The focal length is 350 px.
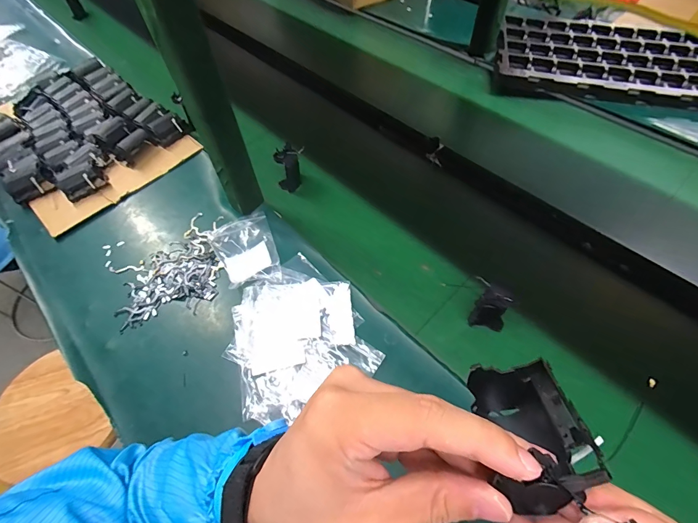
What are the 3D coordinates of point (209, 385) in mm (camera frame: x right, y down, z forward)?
(-177, 157, 451)

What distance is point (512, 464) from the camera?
0.137 m

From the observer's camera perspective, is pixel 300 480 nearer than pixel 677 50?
Yes

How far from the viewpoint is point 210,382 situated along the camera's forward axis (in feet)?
1.486

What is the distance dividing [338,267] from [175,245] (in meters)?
0.267

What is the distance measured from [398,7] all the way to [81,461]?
1201mm

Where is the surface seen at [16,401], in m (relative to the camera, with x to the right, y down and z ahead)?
(-0.696, 0.294, 0.744)

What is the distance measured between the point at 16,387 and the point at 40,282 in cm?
40.2

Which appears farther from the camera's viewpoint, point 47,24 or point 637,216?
point 47,24

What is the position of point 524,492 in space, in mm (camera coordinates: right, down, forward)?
(82, 108, 166)

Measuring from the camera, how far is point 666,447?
388 millimetres

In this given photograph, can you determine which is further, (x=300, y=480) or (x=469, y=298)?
(x=469, y=298)

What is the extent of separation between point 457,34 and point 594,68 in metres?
0.519

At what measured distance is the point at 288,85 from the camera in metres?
0.880

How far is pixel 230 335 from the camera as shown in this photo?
48.5 cm

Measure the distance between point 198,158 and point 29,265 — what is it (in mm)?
319

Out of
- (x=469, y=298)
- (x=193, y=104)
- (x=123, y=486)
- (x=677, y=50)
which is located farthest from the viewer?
(x=677, y=50)

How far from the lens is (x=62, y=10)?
3.228 feet

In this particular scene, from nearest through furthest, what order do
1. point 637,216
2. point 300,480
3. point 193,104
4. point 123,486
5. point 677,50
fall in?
point 300,480 < point 123,486 < point 193,104 < point 637,216 < point 677,50

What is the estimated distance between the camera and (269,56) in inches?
33.01

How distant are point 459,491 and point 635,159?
779 millimetres

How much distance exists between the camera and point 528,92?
2.536ft

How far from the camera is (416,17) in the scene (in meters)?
1.140
